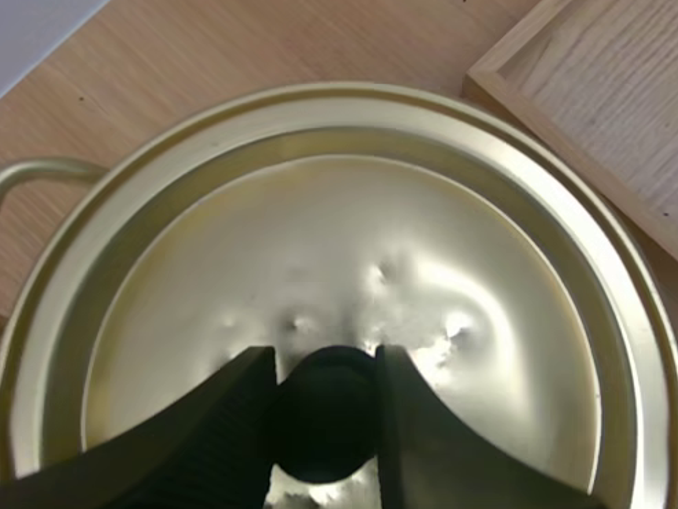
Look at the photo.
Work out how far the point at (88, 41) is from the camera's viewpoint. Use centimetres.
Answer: Roughly 24.1 cm from the viewpoint.
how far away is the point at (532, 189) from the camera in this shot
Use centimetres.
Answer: Roughly 13.6 cm.
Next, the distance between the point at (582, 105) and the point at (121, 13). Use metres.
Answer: The distance is about 0.202 m.
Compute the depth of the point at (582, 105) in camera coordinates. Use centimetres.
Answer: I'd estimate 20.0 cm.
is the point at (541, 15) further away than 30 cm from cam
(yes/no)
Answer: No.
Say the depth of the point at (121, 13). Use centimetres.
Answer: Approximately 24.2 cm.
